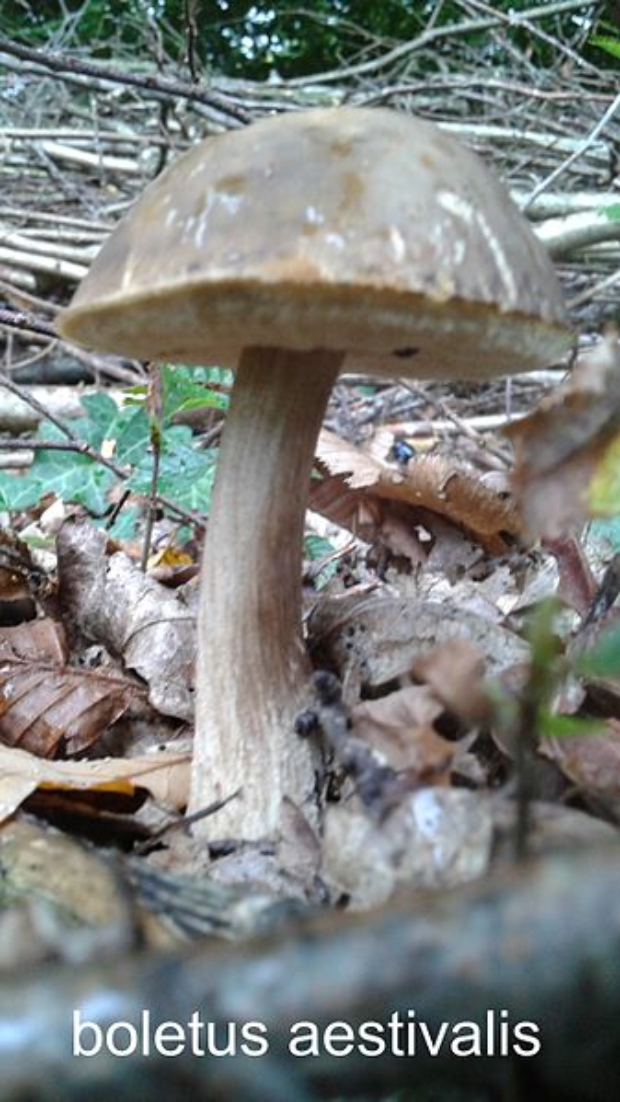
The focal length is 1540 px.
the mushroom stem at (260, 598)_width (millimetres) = 21
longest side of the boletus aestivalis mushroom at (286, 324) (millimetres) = 139
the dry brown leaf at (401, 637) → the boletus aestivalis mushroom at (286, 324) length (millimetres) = 88
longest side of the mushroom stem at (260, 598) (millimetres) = 105
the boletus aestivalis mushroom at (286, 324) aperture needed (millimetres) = 96
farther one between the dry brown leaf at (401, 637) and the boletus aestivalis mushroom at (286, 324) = dry brown leaf
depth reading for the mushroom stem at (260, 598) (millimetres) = 333
